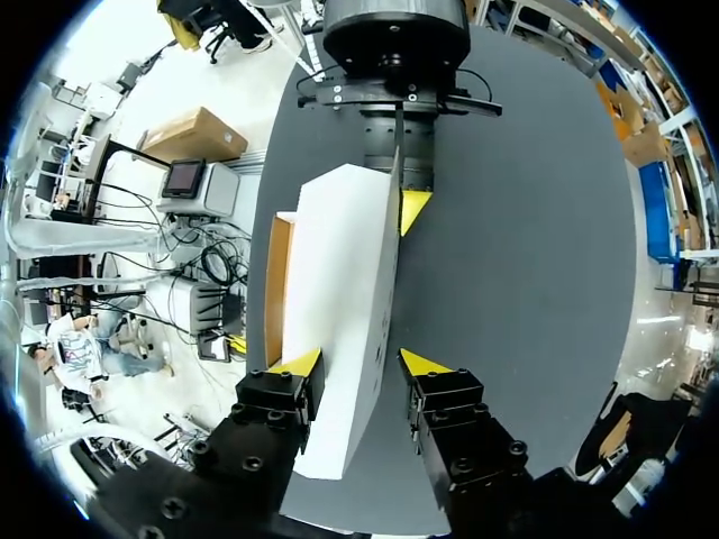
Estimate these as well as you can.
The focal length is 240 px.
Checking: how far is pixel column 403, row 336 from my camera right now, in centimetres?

28.0 cm, roughly.

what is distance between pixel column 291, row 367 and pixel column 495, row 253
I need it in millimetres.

About 270 mm, straight-line.

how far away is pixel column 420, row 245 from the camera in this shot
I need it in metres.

Somewhere near 0.277 m.

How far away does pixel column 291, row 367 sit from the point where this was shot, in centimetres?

9.4 cm, roughly.

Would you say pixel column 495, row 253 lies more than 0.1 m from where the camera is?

Yes.

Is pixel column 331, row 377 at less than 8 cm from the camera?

No.

